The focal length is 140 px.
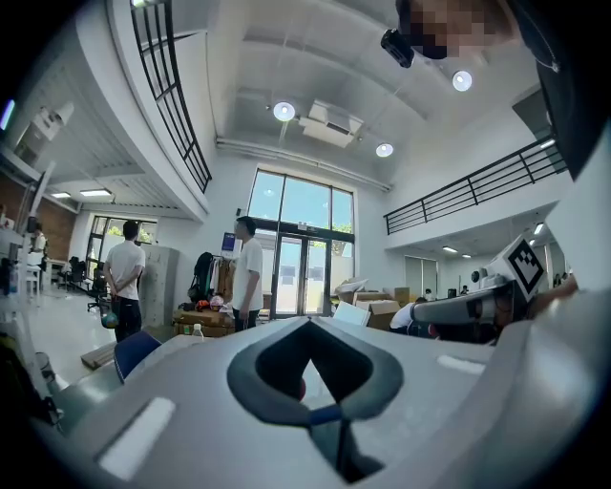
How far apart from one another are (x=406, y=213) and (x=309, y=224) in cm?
317.3

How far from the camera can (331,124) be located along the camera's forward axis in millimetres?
2697

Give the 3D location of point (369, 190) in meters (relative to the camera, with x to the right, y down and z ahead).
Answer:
(2.363, -2.114, 5.002)

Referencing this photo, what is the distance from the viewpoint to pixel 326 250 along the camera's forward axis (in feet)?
14.179

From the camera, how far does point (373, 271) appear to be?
436.3 centimetres

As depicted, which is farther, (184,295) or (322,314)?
(322,314)

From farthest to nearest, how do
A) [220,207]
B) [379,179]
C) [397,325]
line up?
[379,179] > [220,207] > [397,325]

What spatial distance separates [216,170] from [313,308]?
15.679 ft

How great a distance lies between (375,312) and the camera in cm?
227.5

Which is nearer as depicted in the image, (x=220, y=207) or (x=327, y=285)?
(x=220, y=207)

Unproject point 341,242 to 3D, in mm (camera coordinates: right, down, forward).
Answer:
(1085, -136, 4532)

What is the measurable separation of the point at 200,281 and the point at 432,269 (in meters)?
9.059

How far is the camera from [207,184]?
127.58 inches

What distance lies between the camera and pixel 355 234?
15.132 ft

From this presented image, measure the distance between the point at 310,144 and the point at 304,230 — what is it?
294.4cm

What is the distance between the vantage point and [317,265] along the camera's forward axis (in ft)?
13.653

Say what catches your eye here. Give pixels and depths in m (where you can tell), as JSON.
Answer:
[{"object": "small blue sign", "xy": [228, 240], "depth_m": 3.211}, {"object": "glass doors", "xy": [291, 277]}]

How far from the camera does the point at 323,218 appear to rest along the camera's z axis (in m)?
4.486
